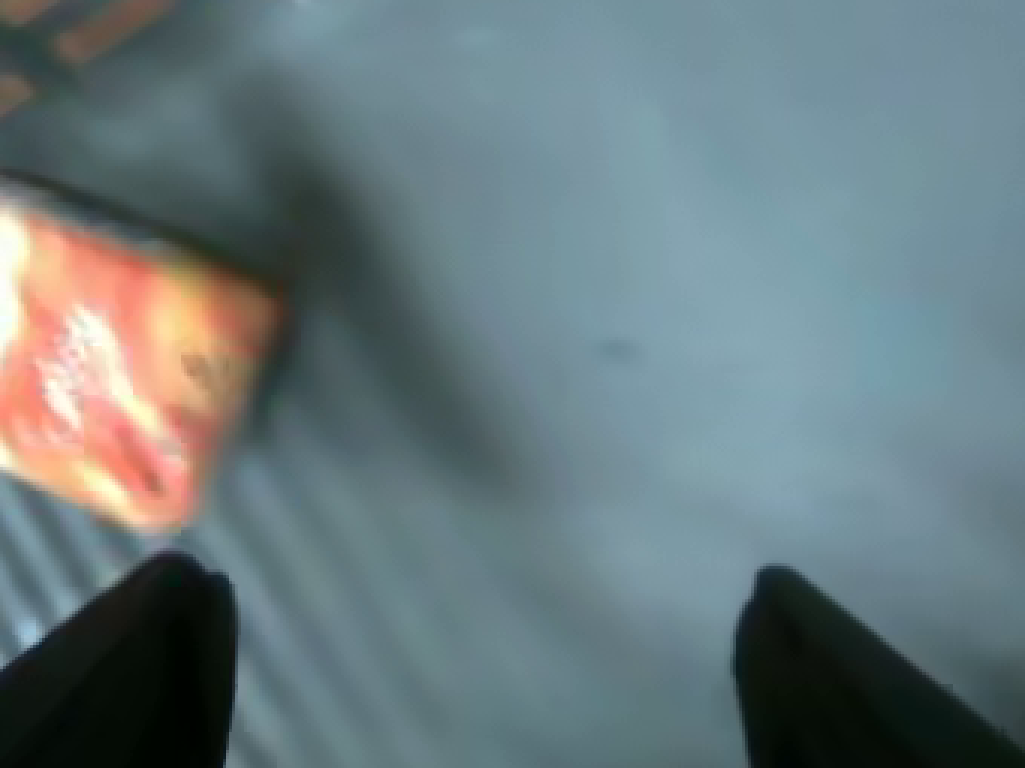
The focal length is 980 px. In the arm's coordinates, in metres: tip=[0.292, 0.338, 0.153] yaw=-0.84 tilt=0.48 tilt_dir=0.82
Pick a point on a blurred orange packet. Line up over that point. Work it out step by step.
Blurred orange packet: pixel (64, 387)
Going straight down, the gripper lands at: (494, 426)
Offset right in the picture ≈ -0.084 m
Offset up in the picture ≈ 0.010 m
Picture right, in the arm's axes = (cos(yaw), sin(yaw)) = (cos(-0.84), sin(-0.84)) = (0.667, -0.745)
Picture up, in the arm's axes = (-sin(yaw), cos(yaw)) = (0.745, 0.667)
Move = offset right × picture right + offset up × picture up = -0.084 × (0.667, -0.745) + 0.010 × (0.745, 0.667) = (-0.049, 0.069) m
Goal = tip + move = (0.292, 0.338) + (-0.049, 0.069) = (0.243, 0.407) m
Distance to move = √((-0.049)² + 0.069²) = 0.085 m
Already lined up (within 0.02 m)? 0.085 ≥ 0.02, so no
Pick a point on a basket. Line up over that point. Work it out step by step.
Basket: pixel (863, 176)
Going straight down, the gripper lands at: (494, 426)
Offset right in the picture ≈ 0.081 m
Offset up in the picture ≈ 0.056 m
Picture right, in the arm's axes = (cos(yaw), sin(yaw)) = (cos(-0.84), sin(-0.84)) = (0.667, -0.745)
Picture up, in the arm's axes = (-sin(yaw), cos(yaw)) = (0.745, 0.667)
Move = offset right × picture right + offset up × picture up = 0.081 × (0.667, -0.745) + 0.056 × (0.745, 0.667) = (0.096, -0.023) m
Goal = tip + move = (0.292, 0.338) + (0.096, -0.023) = (0.388, 0.315) m
Distance to move = √(0.096² + (-0.023)²) = 0.099 m
Already lined up (within 0.02 m)? 0.099 ≥ 0.02, so no
